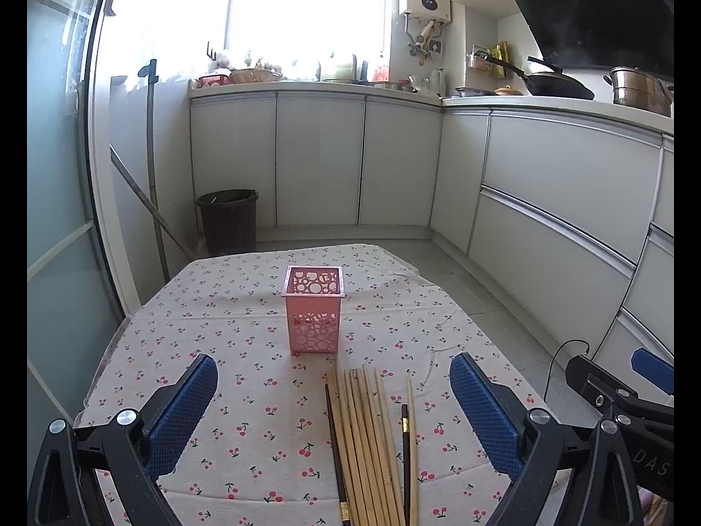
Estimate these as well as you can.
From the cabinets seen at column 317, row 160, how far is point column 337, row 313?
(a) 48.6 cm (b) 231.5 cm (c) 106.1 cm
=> (c)
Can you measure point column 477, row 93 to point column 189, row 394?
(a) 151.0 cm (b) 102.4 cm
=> (a)
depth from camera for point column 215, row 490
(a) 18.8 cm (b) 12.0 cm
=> (a)
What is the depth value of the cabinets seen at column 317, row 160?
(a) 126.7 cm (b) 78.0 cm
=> (a)
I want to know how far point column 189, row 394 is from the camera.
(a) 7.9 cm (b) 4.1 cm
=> (a)
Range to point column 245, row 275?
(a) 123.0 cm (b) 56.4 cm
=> (b)
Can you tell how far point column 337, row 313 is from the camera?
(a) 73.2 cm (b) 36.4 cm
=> (b)
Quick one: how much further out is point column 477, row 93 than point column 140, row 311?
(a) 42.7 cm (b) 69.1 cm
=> (b)
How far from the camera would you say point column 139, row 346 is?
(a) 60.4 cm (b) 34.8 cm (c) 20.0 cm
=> (b)
